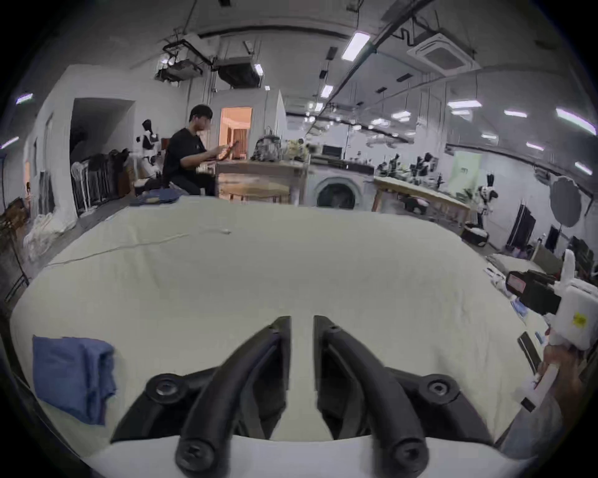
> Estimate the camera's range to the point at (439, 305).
36.0 centimetres
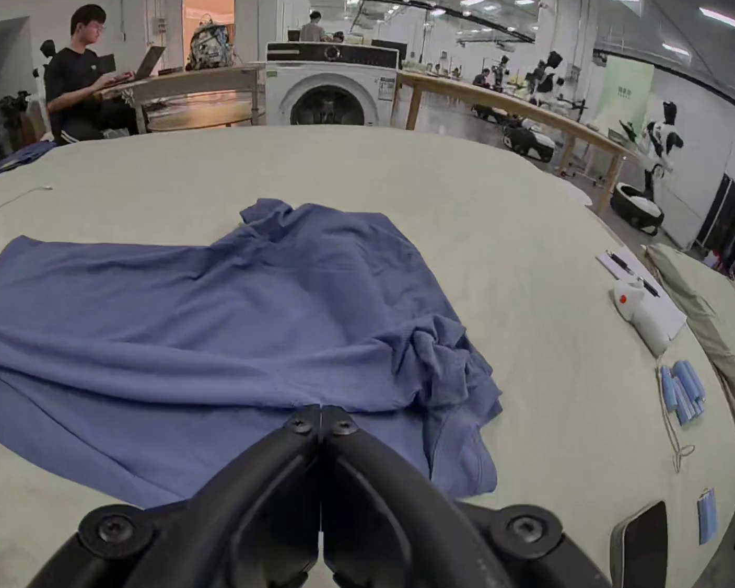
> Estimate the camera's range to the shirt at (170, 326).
22.4 centimetres
